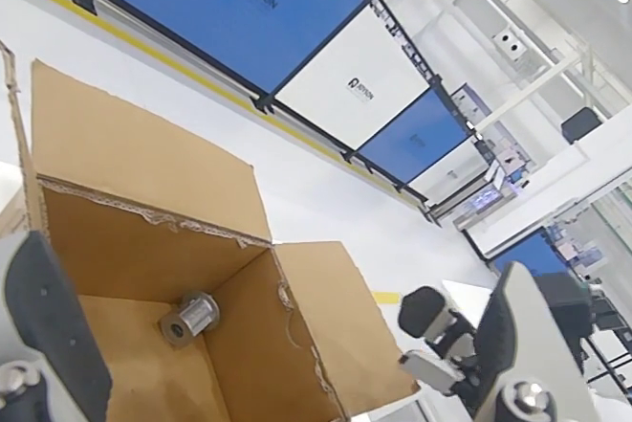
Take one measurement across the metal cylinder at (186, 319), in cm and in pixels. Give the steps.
Real size ≈ 7.5 cm
Edge pixels: (164, 335), (215, 300)
Apparent size = √((215 − 164)² + (335 − 300)²) = 62 px
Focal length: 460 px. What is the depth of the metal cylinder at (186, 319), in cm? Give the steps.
Distance = focal length × real size / apparent size = 460 × 7.5 / 62 = 55.6 cm
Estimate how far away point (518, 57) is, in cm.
569.4
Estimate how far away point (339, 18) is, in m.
2.986
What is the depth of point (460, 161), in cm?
503.8
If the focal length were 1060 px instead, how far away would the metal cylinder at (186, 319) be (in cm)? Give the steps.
Distance = focal length × real size / apparent size = 1060 × 7.5 / 62 = 128.2 cm
